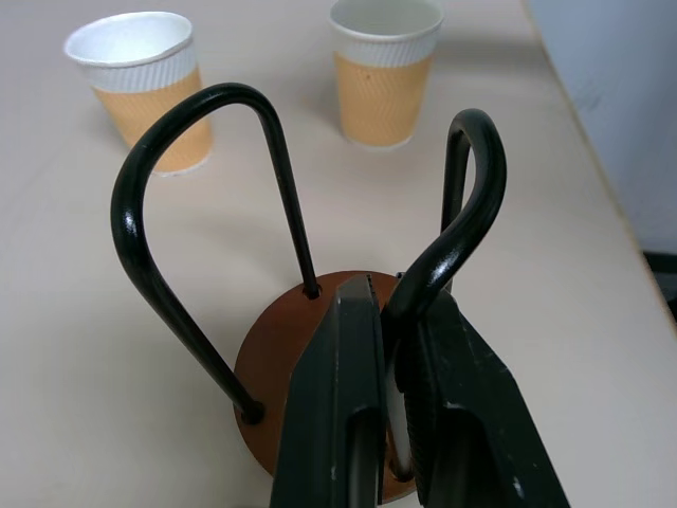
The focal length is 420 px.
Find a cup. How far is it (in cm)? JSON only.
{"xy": [384, 37], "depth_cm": 23.9}
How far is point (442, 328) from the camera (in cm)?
7.1
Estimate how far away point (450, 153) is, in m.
0.108
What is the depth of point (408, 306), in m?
0.071
